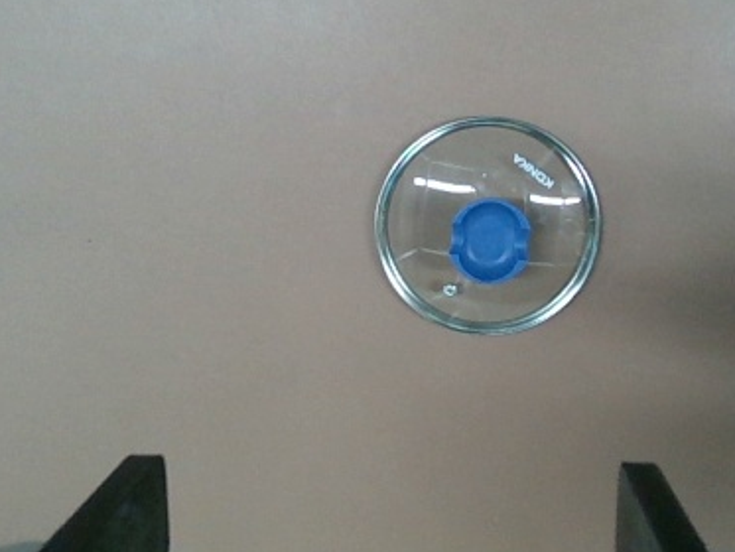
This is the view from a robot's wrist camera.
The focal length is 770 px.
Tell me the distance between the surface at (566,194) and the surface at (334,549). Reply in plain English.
That's roughly 36.2 cm.
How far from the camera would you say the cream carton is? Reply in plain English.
I can't find the cream carton in this picture.
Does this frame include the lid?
yes
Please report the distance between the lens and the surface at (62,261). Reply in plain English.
It's about 63.7 cm away.
